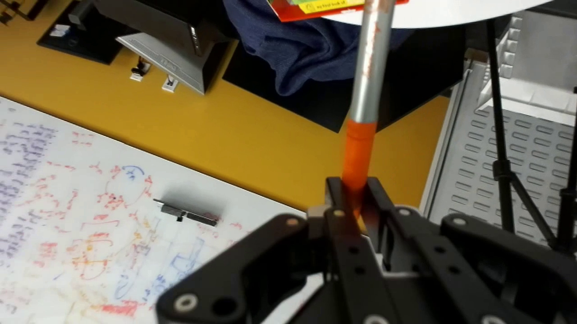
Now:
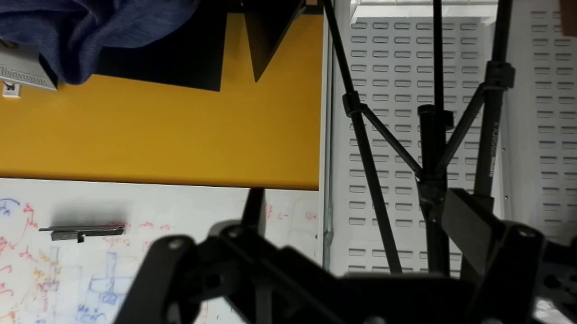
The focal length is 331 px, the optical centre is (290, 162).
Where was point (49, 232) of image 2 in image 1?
[160, 204]
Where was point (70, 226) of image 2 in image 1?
[175, 205]
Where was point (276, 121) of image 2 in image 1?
[377, 172]
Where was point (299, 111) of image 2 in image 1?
[401, 170]
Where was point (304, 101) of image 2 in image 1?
[408, 163]
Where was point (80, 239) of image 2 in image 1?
[179, 219]
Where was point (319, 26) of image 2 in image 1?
[440, 103]
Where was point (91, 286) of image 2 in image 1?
[174, 262]
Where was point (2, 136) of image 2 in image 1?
[151, 118]
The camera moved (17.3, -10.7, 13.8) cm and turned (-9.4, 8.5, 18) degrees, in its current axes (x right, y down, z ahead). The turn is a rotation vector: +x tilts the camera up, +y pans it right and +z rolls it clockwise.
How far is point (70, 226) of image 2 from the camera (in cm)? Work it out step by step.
Same point in image 1: (175, 205)
Lens distortion: small
Corrected for the turn = (175, 205) rotated by (9.4, -8.5, -18) degrees = (132, 195)
Parallax in x = 132 − 70 = 62 px
Pixels from centre = 132 − 290 = -158 px
Depth = (focal length × move right − pixels from centre × move ahead) ÷ parallax = (331 × 17.3 − (-158) × 13.8) ÷ 62 = (5726.3 − (-2180.4)) ÷ 62 = 7906.7 ÷ 62 = 127.5 cm
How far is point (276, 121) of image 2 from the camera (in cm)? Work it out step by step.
Same point in image 1: (377, 172)
Lens distortion: small
Corrected for the turn = (377, 172) rotated by (9.4, -8.5, -18) degrees = (318, 99)
Parallax in x = 318 − 276 = 42 px
Pixels from centre = 318 − 290 = 28 px
Depth = (focal length × move right − pixels from centre × move ahead) ÷ parallax = (331 × 17.3 − 28 × 13.8) ÷ 42 = (5726.3 − 386.4) ÷ 42 = 5339.9 ÷ 42 = 127.1 cm
